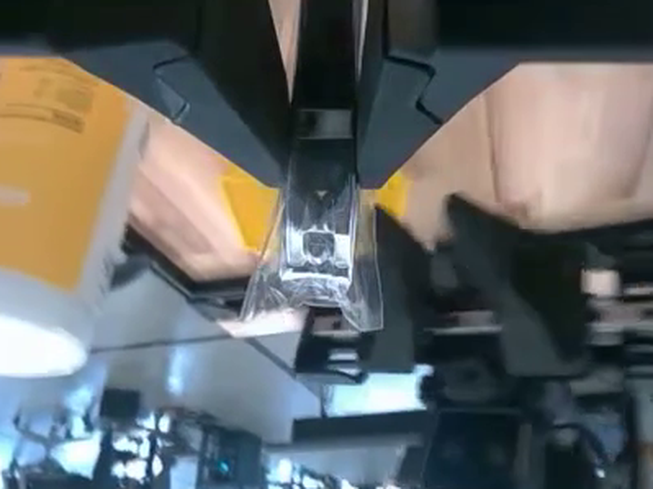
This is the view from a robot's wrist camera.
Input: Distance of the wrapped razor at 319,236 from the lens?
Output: Depth: 0.105m.
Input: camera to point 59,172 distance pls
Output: Close to 0.336m.
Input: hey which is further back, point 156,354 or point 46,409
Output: Point 46,409 sits farther back.
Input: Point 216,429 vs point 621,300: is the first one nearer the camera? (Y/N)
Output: N.
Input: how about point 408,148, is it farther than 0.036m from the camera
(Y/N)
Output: Y.
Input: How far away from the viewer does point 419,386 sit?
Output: 0.249m from the camera.
